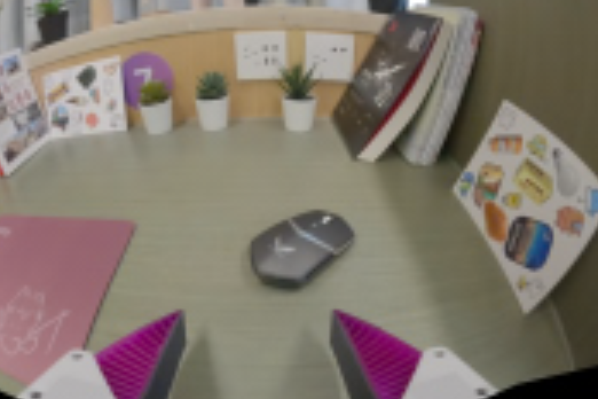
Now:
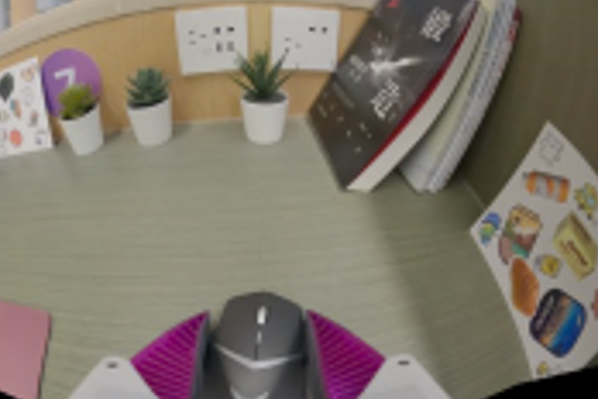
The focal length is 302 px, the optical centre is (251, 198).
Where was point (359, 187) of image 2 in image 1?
[365, 157]
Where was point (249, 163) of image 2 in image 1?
[286, 143]
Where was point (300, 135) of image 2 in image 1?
[326, 128]
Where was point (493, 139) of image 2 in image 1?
[470, 124]
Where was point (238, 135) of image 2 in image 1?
[279, 127]
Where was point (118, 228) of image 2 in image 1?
[190, 176]
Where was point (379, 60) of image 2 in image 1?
[381, 69]
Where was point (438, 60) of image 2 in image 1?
[415, 63]
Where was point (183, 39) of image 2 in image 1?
[240, 54]
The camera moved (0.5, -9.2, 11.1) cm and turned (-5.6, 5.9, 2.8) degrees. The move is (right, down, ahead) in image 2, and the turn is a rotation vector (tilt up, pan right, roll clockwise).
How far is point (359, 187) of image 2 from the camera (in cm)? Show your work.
Same point in image 1: (365, 157)
Lens distortion: too large to triangulate
Estimated depth ~ 30.1 cm
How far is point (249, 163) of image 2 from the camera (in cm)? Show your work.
Same point in image 1: (286, 143)
Lens distortion: small
Corrected for the turn = (286, 143) rotated by (5.6, -5.9, -2.8) degrees = (252, 111)
Disparity in y = 111 - 163 = -52 px
Pixels from centre = 111 - 198 = -87 px
Depth = (focal length * move down - pixels from centre * move ahead) / disparity = (302 * (-9.2) - (-87) * 11.1) / (-52) = (-2778.4 - (-965.7)) / (-52) = -1812.7 / (-52) = 34.9 cm
